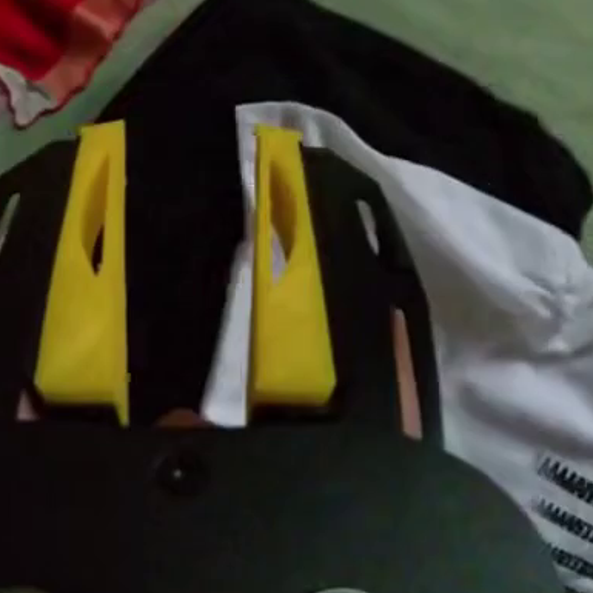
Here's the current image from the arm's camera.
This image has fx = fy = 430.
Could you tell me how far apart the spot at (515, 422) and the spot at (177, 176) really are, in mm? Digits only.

305

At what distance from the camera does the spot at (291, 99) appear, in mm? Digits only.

245

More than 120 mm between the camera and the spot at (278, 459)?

no

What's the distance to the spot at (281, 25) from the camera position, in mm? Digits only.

240

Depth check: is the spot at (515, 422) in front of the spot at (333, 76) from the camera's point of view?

no

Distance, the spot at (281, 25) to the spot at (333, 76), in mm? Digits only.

49

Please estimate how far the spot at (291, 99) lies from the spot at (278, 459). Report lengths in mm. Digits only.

234

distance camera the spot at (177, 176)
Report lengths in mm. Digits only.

247

